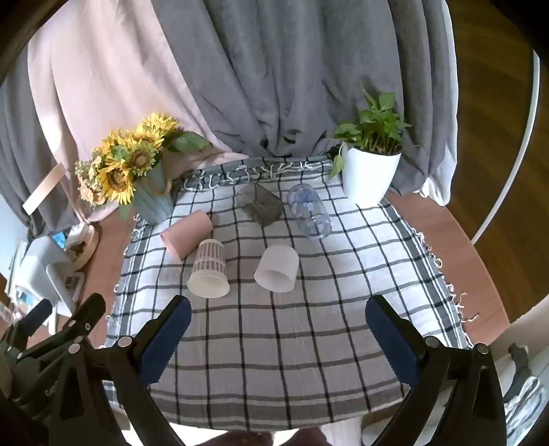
In this photo, of the white patterned paper cup at (x=209, y=269) and the green plant at (x=371, y=168), the one closer to the camera is the white patterned paper cup.
The distance of the frosted white cup at (x=277, y=269) from the pink cup at (x=187, y=233) is about 21.7 cm.
As the crow flies, the point at (x=135, y=133) to the green plant at (x=371, y=168) is 53.6 cm.
The estimated depth of the pink cup at (x=187, y=233) from the camera is 41.6 cm.
From where the picture was taken, the point at (x=359, y=193) is about 47.7 cm away.
The image puts the blue pot at (x=153, y=201) at a depth of 46.5 cm.
The distance separating the white patterned paper cup at (x=209, y=269) and the blue pot at (x=153, y=201) is roughly 27.8 cm.
The dark grey-green cup at (x=260, y=203) is at a depth of 46.7 cm.
